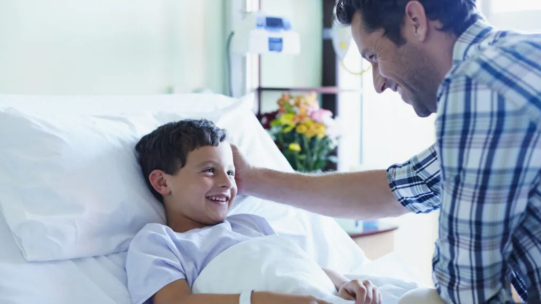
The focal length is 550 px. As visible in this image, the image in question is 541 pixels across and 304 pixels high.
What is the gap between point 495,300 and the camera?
3.02 feet

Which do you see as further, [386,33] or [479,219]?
[386,33]

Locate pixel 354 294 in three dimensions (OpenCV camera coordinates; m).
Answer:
(0.19, 0.32, 1.22)

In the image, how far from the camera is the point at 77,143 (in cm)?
132

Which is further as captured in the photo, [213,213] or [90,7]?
[90,7]

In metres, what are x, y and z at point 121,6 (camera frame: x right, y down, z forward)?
(-0.52, -0.51, 1.94)

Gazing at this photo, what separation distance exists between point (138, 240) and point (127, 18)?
3.27 ft

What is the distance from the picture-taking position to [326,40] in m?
3.03

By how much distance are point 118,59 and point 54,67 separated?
272 millimetres

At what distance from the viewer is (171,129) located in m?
1.46

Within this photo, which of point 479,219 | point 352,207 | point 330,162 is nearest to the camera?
point 479,219

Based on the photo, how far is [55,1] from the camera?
1.69 metres

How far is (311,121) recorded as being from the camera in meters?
2.39

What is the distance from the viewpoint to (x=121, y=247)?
1304 mm

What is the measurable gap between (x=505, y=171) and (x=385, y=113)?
95.3 inches

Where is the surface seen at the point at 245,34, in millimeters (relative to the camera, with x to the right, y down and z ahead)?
(-104, -491, 2281)

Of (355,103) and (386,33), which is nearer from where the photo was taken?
(386,33)

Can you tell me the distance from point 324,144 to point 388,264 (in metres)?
0.96

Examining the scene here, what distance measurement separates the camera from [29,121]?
4.24 feet

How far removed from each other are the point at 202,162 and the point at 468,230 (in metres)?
0.73

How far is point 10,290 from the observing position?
1.09 meters

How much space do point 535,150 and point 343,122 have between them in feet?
6.86

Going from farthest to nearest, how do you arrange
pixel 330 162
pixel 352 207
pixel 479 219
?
pixel 330 162 → pixel 352 207 → pixel 479 219
